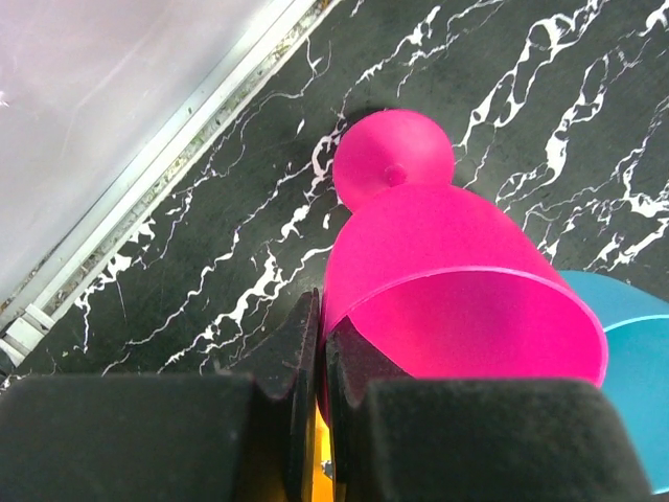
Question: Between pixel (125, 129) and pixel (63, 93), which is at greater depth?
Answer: pixel (125, 129)

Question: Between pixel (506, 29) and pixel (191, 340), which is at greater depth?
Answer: pixel (191, 340)

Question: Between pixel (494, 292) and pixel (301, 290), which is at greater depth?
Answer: pixel (301, 290)

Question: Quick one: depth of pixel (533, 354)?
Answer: 5.2 inches

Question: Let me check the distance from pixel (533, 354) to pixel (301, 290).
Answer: 8.0 inches

